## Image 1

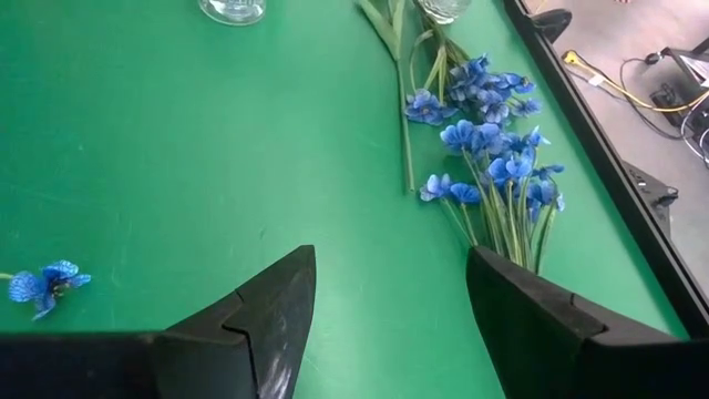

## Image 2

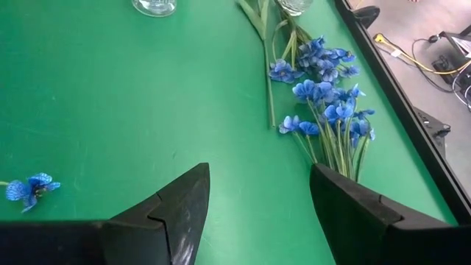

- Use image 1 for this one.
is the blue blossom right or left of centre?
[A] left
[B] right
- A
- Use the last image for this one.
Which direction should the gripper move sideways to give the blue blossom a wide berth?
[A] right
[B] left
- A
